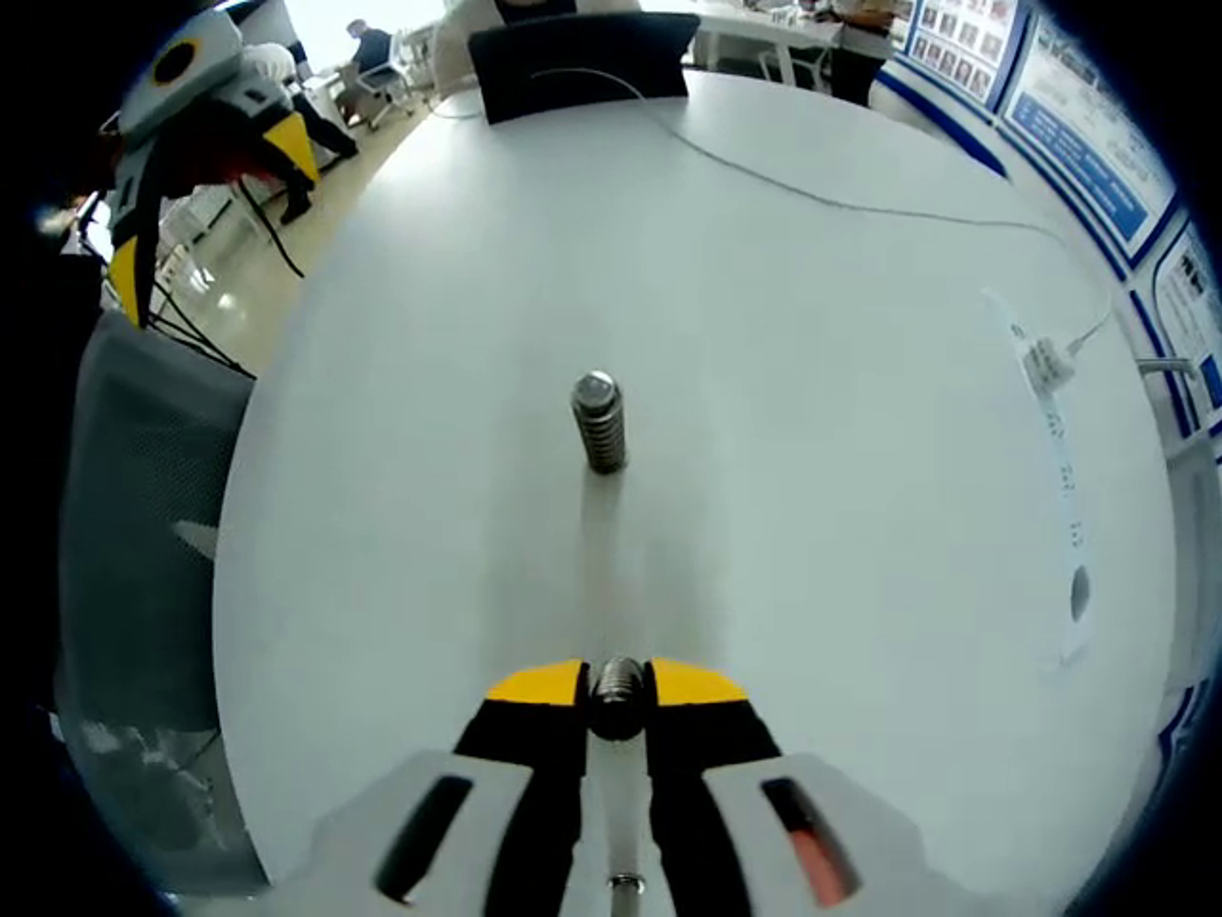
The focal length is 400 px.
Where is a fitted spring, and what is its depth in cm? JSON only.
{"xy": [598, 444], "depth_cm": 13.6}
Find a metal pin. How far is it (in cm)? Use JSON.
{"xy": [619, 700], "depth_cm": 8.7}
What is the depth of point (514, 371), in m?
0.183
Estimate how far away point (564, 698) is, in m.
0.082
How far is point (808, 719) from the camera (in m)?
0.130
